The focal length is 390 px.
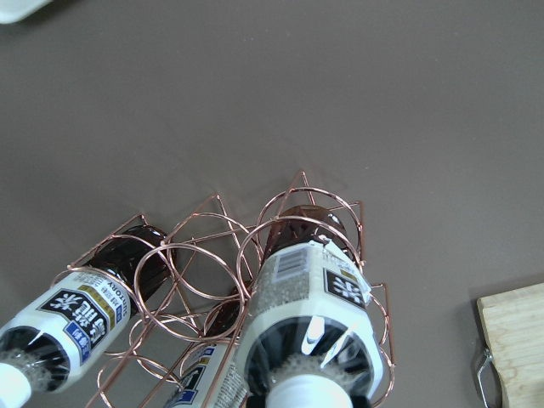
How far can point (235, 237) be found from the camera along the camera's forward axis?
1.308ft

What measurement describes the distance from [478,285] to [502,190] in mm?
101

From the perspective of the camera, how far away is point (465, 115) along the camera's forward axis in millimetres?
332

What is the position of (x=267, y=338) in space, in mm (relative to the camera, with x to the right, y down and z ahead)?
(-2, 58, 167)

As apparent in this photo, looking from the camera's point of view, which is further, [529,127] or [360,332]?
[529,127]

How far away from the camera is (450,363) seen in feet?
1.419

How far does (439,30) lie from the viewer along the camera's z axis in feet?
1.018

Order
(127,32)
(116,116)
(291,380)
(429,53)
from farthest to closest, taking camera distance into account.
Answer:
(116,116) → (127,32) → (429,53) → (291,380)

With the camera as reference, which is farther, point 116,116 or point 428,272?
point 428,272

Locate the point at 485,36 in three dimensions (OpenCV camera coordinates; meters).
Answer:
(0.167, -0.131, 0.308)

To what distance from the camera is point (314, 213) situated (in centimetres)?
28.8

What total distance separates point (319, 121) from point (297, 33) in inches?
2.95

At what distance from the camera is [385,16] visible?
1.021 ft

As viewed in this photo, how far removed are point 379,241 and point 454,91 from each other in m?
0.151

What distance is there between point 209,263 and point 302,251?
214 millimetres

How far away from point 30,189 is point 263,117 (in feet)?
0.850

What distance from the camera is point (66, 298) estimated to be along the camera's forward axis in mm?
266

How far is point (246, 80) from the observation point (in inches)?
13.47

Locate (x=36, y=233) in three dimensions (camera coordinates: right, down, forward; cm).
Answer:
(-25.8, 3.3, 42.9)

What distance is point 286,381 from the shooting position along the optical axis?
149 millimetres

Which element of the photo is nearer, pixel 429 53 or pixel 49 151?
pixel 429 53

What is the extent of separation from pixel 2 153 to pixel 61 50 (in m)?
0.129

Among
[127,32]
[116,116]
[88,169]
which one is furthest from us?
[88,169]
